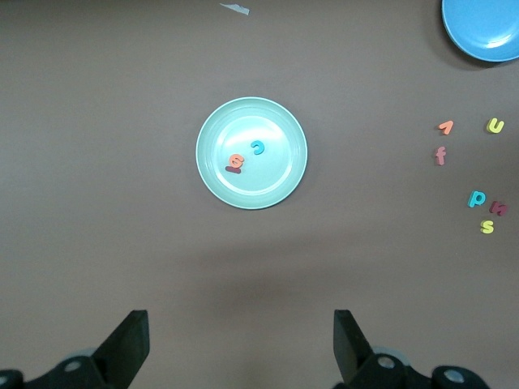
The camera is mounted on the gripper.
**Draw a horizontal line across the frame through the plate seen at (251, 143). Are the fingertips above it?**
No.

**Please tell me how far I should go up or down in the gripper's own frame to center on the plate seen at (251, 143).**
Move the gripper 12.5 centimeters up.

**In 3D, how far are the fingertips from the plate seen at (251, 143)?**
43.9 centimeters away.

